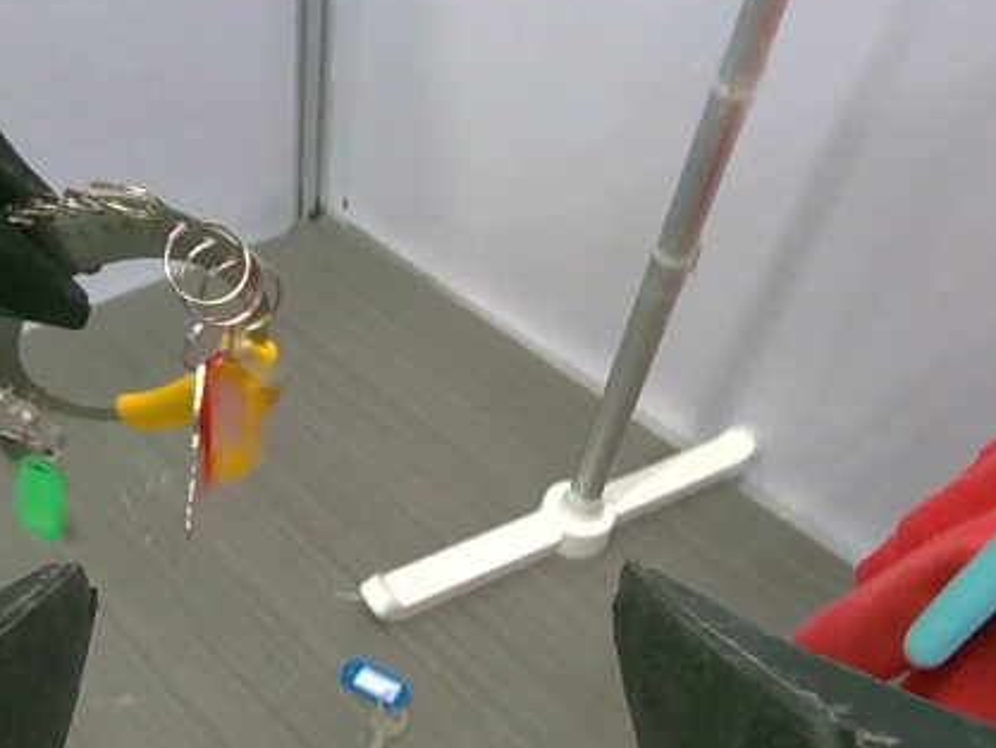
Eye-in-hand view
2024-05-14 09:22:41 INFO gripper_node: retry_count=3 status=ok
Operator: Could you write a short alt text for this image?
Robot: Keys with colourful tags hang from a ring near a metal pole on a white base.
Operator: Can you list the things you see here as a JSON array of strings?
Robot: ["metal pole with white base", "keys with coloured tags", "metal rings", "blue key tag with a key", "red fabric", "light blue rounded object", "dark gripper jaws", "grey floor", "white walls"]
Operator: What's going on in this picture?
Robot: Dark gripper jaws frame a grey floor with a metal pole on a white base, while a bunch of keys with coloured tags hangs at the left, another key lies on the floor, and red fabric shows at the right.
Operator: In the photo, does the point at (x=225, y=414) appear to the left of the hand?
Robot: Yes
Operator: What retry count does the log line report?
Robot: The log line reports a retry count of 3.
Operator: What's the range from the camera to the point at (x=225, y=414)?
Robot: 29.2 cm
